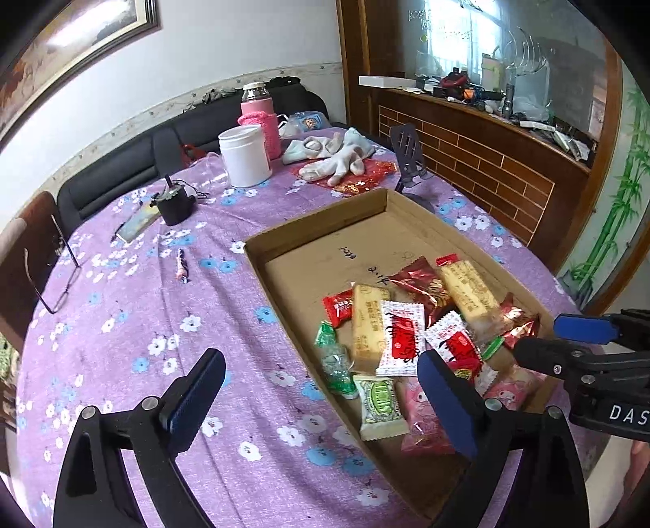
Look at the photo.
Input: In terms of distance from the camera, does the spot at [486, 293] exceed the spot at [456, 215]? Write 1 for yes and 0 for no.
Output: 0
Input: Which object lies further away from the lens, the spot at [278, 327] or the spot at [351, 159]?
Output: spot at [351, 159]
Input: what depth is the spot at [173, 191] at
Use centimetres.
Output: 36.0
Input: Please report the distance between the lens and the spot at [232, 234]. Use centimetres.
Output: 33.3
